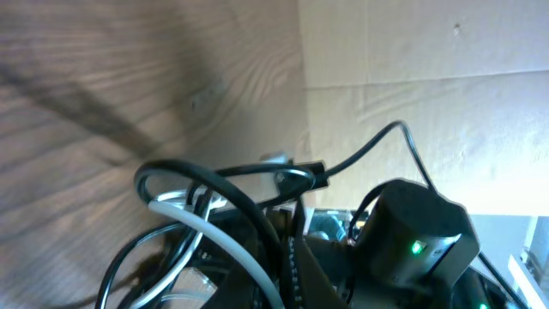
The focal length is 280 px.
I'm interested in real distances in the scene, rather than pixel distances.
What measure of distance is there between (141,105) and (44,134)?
0.076 m

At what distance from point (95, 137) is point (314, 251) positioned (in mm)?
179

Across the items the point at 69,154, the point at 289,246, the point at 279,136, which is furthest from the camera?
the point at 279,136

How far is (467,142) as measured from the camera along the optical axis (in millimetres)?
740

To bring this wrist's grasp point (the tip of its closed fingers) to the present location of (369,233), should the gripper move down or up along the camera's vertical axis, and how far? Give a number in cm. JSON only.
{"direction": "down", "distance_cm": 2.4}

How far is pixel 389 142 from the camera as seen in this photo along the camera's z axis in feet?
2.611

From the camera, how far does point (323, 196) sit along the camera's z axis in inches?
36.63

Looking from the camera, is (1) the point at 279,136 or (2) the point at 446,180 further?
(2) the point at 446,180

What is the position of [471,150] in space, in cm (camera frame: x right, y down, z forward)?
(52.6, -1.2, 74.6)

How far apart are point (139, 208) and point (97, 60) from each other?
0.112m

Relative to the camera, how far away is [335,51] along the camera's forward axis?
0.732m

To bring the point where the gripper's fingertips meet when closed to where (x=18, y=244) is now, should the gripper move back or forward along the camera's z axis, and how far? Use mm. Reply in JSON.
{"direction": "forward", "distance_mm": 48}

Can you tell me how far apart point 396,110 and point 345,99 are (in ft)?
0.461

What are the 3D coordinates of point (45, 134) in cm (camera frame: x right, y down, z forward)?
(-13.0, -1.2, 15.5)

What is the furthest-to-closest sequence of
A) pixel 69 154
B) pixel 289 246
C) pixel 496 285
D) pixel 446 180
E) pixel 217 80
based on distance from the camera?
1. pixel 446 180
2. pixel 217 80
3. pixel 496 285
4. pixel 69 154
5. pixel 289 246

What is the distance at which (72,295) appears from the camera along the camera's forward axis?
17.0cm

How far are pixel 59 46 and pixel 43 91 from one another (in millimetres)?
29

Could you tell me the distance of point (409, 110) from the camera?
2.442 feet

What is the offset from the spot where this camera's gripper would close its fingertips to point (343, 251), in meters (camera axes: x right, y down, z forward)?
(0.056, 0.045, 0.133)

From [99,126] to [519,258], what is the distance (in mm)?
4803

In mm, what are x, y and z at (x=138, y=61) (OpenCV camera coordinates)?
(-109, -74, 219)

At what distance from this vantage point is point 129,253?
211 millimetres

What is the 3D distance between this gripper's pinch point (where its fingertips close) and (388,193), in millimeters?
132

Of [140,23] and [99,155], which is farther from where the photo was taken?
[140,23]

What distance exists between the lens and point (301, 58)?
0.736 m

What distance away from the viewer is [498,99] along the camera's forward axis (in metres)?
0.681

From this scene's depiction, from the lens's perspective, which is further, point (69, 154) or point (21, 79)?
point (69, 154)
